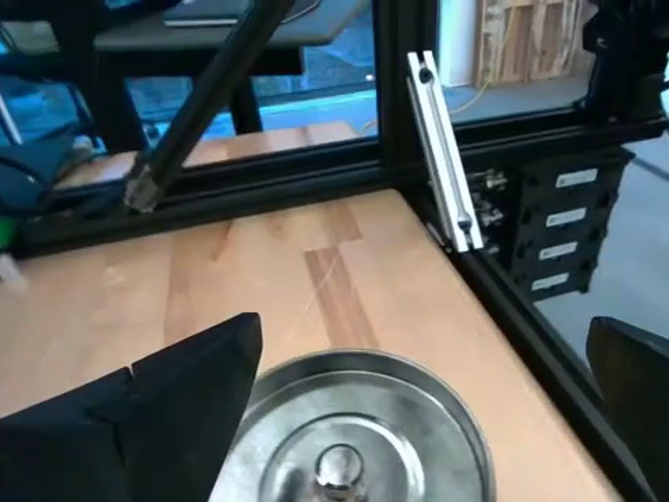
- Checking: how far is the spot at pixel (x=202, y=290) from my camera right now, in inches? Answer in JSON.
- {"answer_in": 12.3}
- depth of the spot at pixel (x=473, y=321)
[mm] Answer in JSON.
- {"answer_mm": 264}
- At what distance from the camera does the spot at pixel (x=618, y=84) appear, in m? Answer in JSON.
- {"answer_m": 0.413}
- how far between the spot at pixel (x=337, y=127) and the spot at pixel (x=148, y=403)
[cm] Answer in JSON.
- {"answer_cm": 48.5}
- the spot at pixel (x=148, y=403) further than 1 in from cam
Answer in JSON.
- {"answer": true}
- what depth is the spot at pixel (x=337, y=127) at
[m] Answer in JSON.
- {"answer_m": 0.523}
